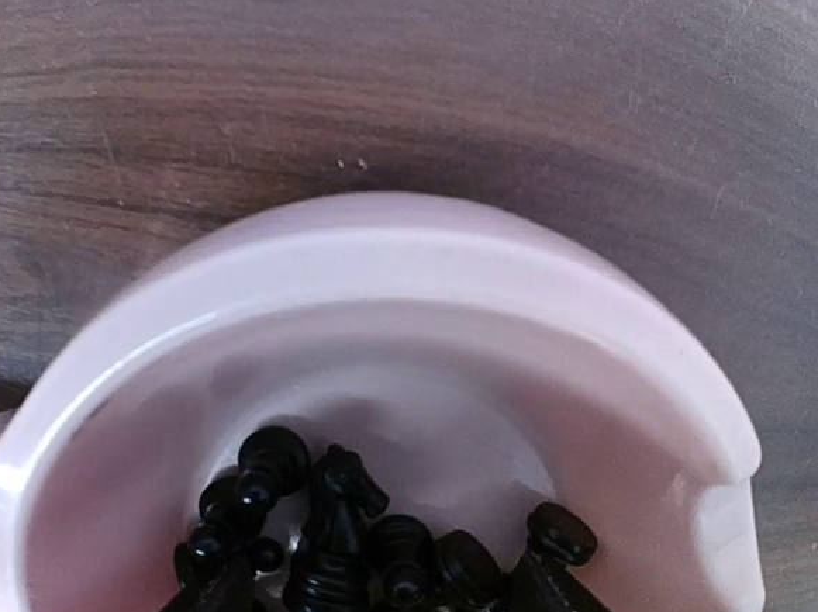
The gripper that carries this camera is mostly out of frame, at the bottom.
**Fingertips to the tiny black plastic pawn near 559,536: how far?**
Looks like 3.9 cm.

